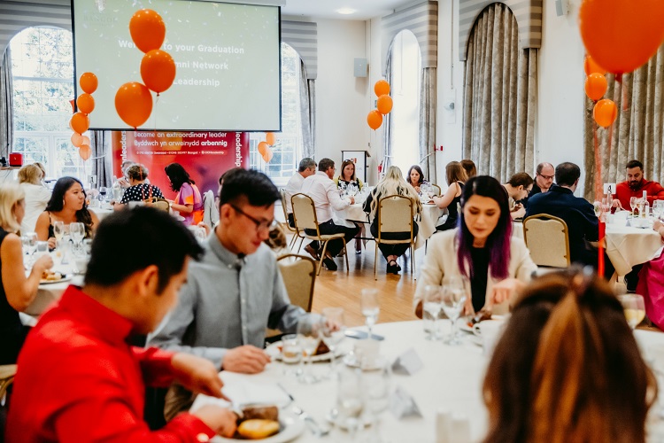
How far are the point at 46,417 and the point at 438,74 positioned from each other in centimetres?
1005

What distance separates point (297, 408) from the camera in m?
1.59

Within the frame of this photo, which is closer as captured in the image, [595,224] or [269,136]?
[595,224]

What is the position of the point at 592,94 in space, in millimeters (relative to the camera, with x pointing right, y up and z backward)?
(2676, 1304, -6516)

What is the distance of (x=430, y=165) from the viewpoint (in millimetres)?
10836

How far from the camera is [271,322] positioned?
8.05 ft

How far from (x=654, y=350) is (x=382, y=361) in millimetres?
898

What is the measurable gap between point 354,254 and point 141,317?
7.39 metres

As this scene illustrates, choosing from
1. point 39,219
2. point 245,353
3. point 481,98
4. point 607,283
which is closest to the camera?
point 607,283

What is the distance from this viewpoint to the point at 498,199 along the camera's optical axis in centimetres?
279

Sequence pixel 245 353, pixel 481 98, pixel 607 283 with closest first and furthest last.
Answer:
pixel 607 283
pixel 245 353
pixel 481 98

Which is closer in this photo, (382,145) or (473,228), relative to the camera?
(473,228)

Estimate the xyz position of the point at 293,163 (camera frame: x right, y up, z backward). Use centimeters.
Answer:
(-76, 115, -1257)

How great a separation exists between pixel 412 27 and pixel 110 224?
10.3 m

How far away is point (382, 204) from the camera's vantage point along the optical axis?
6.86 meters

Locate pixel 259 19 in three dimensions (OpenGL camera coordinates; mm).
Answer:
(-1153, 3219, -10148)

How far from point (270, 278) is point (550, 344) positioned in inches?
66.1

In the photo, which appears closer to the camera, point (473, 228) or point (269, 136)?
point (473, 228)

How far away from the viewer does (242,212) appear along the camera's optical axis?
7.13ft

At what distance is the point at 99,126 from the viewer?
31.8 ft

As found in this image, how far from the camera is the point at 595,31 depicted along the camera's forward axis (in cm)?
311

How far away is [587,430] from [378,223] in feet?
20.4

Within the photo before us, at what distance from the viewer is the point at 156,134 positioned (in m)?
10.9
